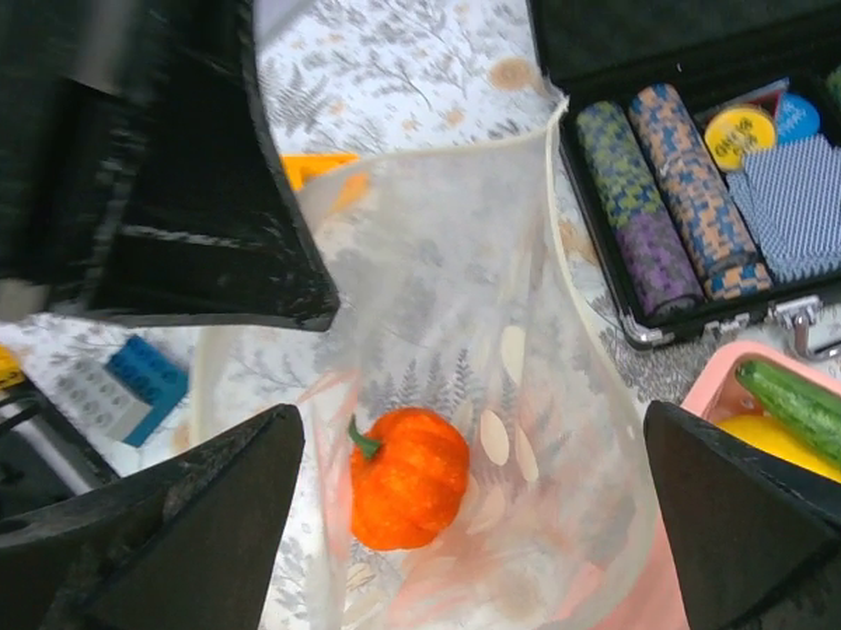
Is the pumpkin skinnier than 9 centimetres? True or false?

True

In this photo, which way must the pumpkin travel vertically to reach the zip-top bag seen at (464, 322): up or down?

Up

